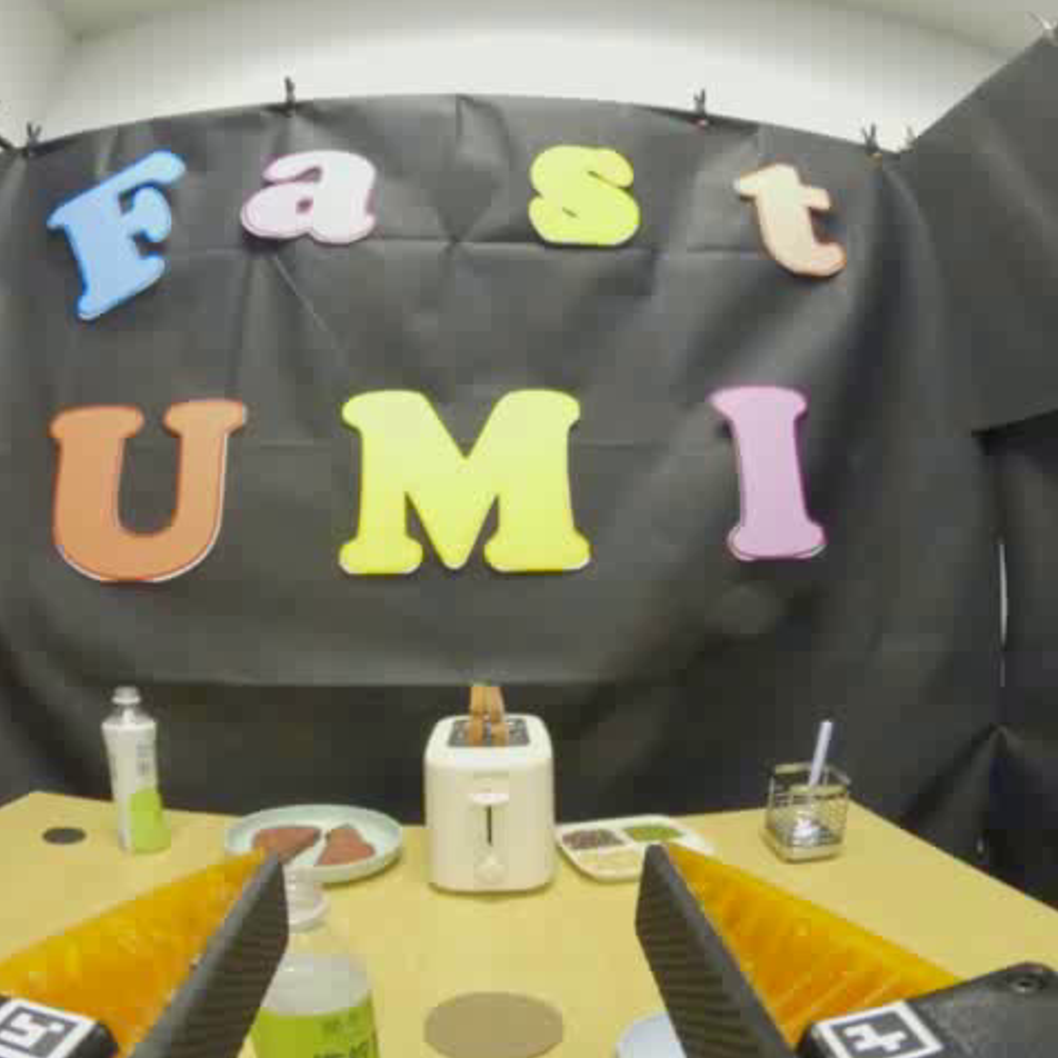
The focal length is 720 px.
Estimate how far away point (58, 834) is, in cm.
71.8
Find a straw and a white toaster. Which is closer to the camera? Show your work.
Straw: pixel (821, 754), depth ≈ 74.1 cm
White toaster: pixel (490, 799), depth ≈ 63.9 cm
Compare the depths: 63.9 < 74.1
Closer to the camera: white toaster
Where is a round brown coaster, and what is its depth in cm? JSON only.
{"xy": [494, 1025], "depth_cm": 39.6}
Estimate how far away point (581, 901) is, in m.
0.636
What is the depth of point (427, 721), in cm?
97.1
